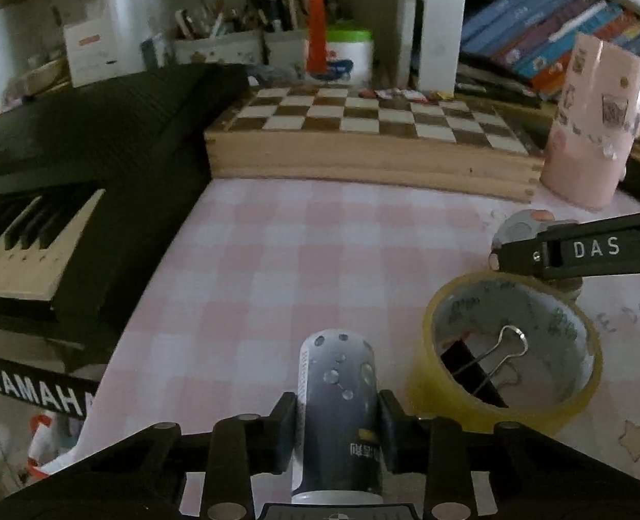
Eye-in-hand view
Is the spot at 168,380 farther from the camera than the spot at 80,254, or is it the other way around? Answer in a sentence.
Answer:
Between the spot at 80,254 and the spot at 168,380, the one that lies farther from the camera is the spot at 80,254.
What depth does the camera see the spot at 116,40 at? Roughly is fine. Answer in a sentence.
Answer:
The range from the camera to the spot at 116,40 is 17 inches.
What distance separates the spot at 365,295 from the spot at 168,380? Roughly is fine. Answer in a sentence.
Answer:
Between the spot at 365,295 and the spot at 168,380, the distance is 5 inches.
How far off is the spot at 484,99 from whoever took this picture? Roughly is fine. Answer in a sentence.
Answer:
The spot at 484,99 sits 16 inches from the camera.
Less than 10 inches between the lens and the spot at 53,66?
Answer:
No
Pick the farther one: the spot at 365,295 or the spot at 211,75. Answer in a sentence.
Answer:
In terms of distance to the camera, between the spot at 365,295 and the spot at 211,75 the larger belongs to the spot at 211,75.
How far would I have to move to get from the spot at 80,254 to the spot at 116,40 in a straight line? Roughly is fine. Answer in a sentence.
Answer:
A string stretched from the spot at 80,254 to the spot at 116,40 would measure 16 inches.
